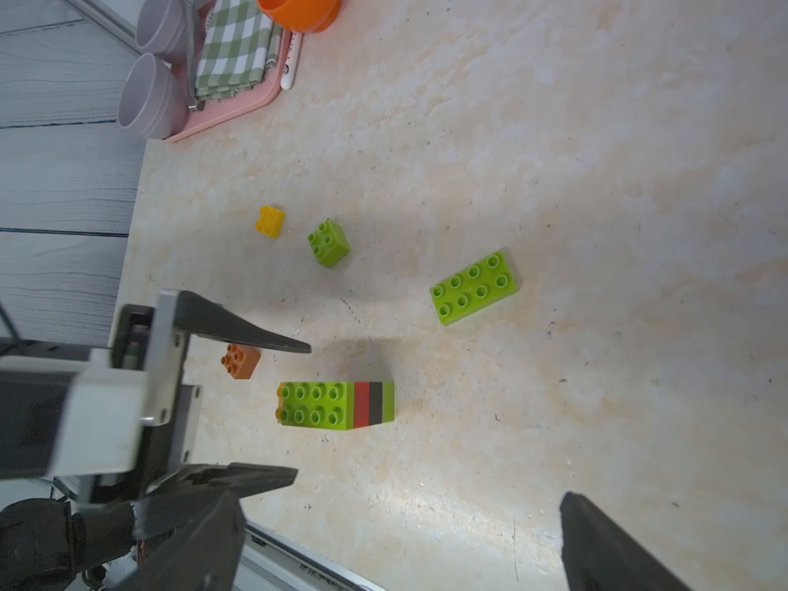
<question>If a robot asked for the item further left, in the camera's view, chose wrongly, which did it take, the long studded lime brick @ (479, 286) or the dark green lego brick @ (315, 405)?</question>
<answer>The long studded lime brick</answer>
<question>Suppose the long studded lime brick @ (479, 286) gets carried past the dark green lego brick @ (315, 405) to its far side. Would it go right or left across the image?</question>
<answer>Left</answer>
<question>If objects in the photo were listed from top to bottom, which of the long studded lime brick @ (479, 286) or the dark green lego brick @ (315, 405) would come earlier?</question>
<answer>The long studded lime brick</answer>
